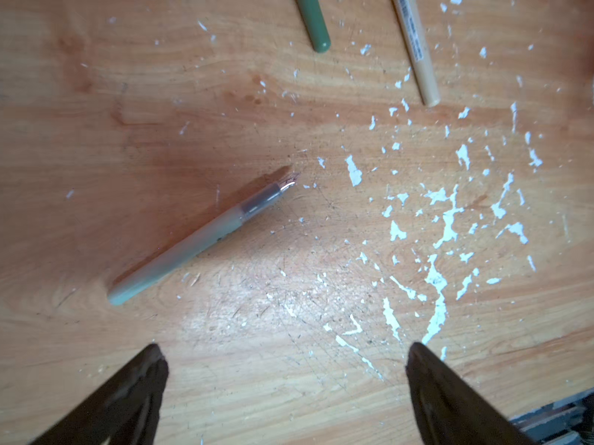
Depth ordering question: the spot at (371,171) in front of the pale green pen at pixel (198,238) relative to the camera?
no
How far away from the viewer does the spot at (560,159) sit, in cm? Digits only.
23.8
Based on this photo, what's the distance between the pale green pen at pixel (198,238) and the spot at (371,171), in cm? Digits only.
12.3
